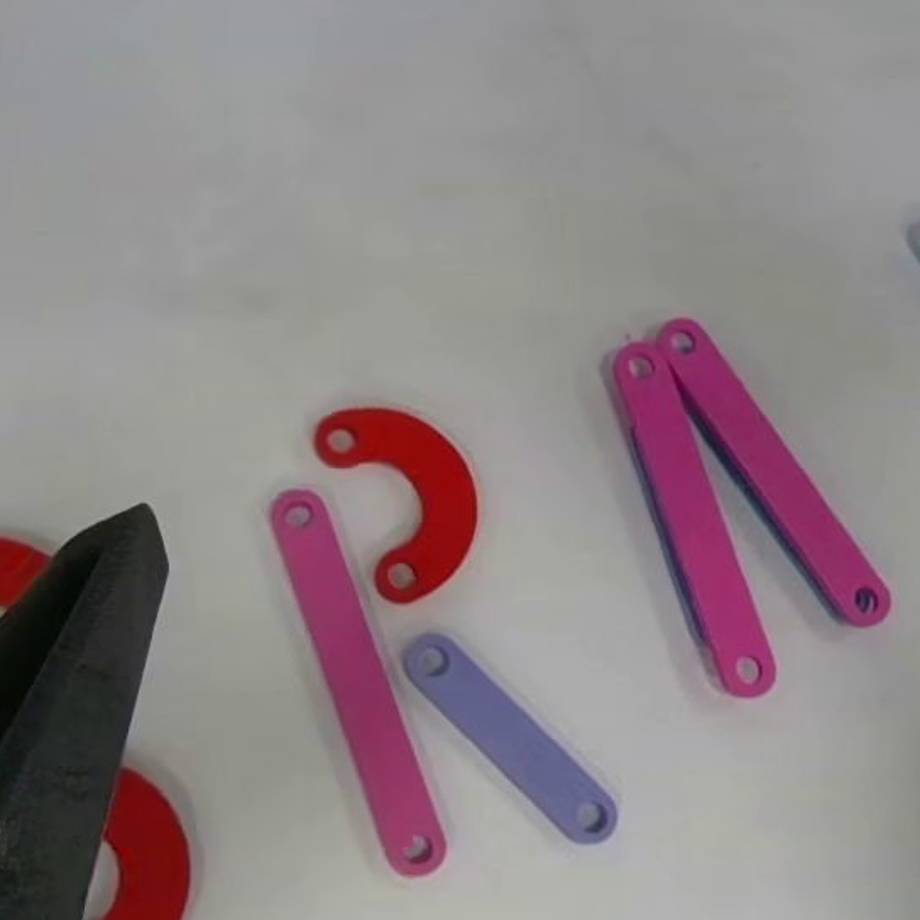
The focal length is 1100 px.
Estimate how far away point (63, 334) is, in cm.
35.9
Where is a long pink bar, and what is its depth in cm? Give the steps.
Pixel: (667, 452)
Edge pixels: (628, 346), (752, 695)
Size in pixels = sqrt((752 - 628)^2 + (695 - 346)^2) = 370 px
Physical size: about 13.0 cm
Distance = focal length * physical size / size in pixels = 1100 * 13.0 / 370 = 38.6 cm
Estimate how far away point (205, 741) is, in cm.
33.5
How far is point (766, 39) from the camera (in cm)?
45.2
